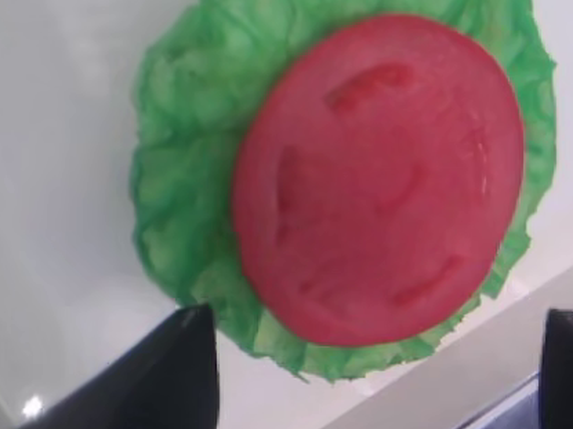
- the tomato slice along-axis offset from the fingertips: 0.046 m
